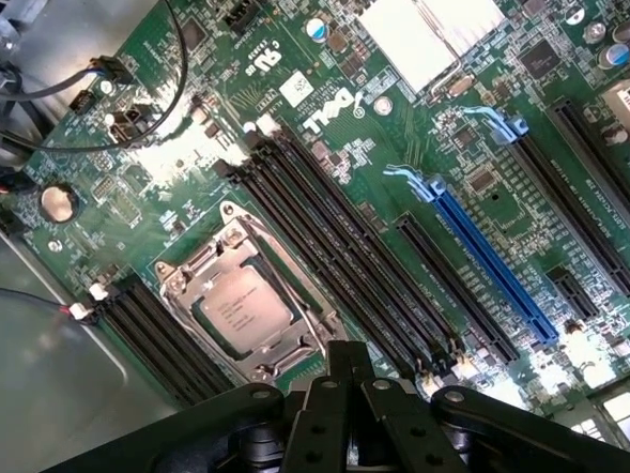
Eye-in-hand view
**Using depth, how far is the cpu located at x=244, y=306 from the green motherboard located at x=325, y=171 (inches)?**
3 in.

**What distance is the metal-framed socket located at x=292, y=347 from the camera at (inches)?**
9 in.

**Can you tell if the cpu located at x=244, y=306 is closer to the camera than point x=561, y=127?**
No.

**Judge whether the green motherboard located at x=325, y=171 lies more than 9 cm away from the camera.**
Yes.

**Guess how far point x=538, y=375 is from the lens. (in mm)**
215 mm.

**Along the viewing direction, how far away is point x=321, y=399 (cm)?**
10 cm.

